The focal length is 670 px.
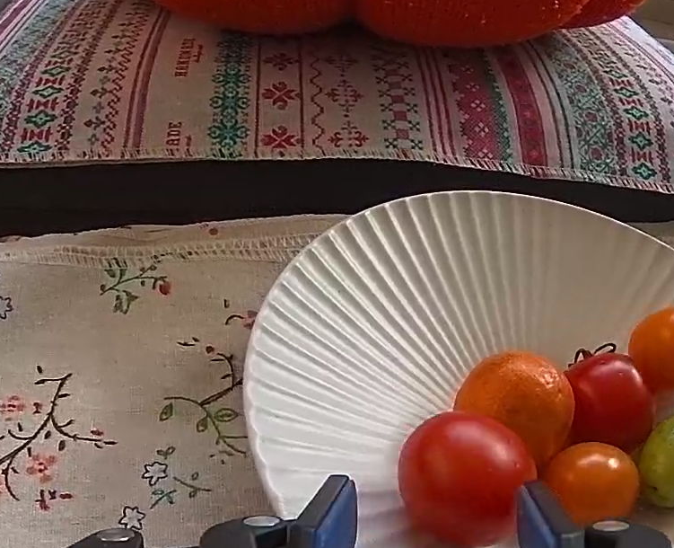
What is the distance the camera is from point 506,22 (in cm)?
30.0

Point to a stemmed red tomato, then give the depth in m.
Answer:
[609,400], 0.214 m

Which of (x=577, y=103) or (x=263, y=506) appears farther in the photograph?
(x=577, y=103)

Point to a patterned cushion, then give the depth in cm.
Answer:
[313,94], 32.4 cm

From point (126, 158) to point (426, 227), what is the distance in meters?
0.14

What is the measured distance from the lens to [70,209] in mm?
296

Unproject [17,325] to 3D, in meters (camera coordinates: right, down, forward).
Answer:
(-0.129, 0.018, 0.247)

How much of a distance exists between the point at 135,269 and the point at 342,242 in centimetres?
9.3

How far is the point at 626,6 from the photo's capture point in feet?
1.13

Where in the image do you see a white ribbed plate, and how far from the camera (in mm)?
(367, 310), 240 mm

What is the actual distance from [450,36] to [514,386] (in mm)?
188

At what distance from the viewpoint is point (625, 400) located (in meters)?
0.21

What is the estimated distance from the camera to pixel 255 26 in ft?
1.06

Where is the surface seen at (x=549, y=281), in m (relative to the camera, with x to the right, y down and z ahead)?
(0.089, 0.003, 0.272)

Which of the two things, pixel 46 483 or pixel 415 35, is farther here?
pixel 415 35

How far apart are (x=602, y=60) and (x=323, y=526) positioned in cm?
36.2

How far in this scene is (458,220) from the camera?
274 mm

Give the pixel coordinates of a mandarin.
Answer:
[515, 404]

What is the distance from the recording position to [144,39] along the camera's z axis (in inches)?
13.61

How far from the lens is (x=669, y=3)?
1.86 m

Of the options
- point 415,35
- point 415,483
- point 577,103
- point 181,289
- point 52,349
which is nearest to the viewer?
point 415,483
